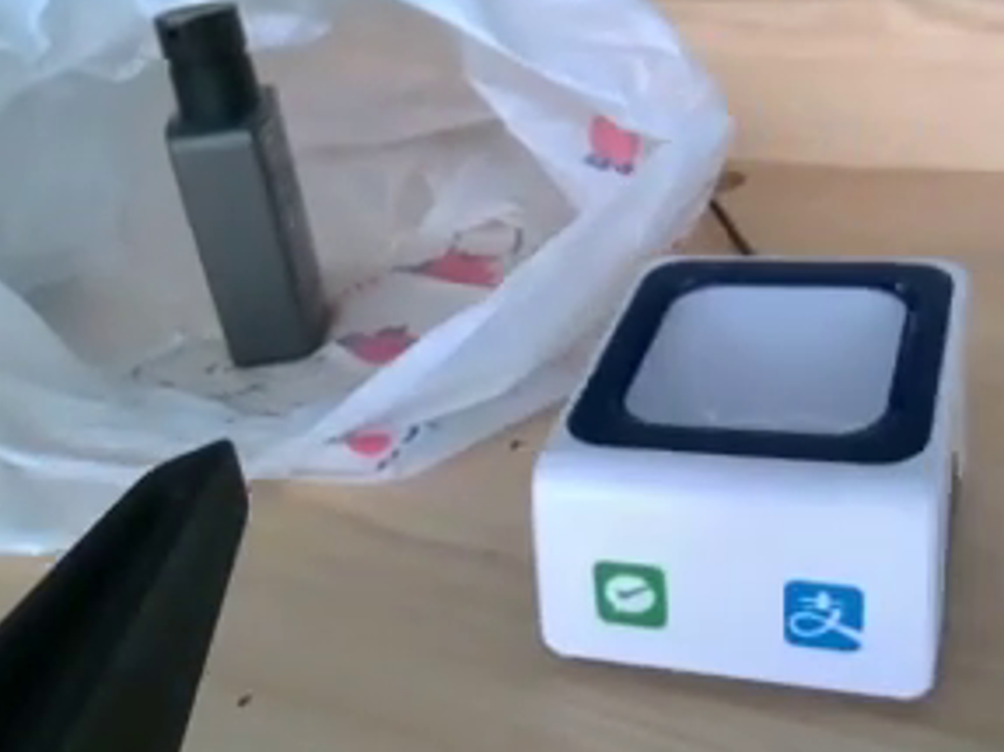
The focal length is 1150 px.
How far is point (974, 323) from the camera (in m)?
0.45
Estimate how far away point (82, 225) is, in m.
0.52
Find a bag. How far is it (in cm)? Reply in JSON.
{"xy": [502, 106], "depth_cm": 49.6}
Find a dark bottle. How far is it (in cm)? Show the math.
Location: (222, 134)
Opposite edges: (190, 8), (286, 359)
Size in the image = sqrt((286 - 190)^2 + (359 - 8)^2) = 364 px
Real size: about 13.8 cm
Depth = focal length * real size / size in the image = 1150 * 13.8 / 364 = 43.6 cm
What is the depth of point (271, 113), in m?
0.47
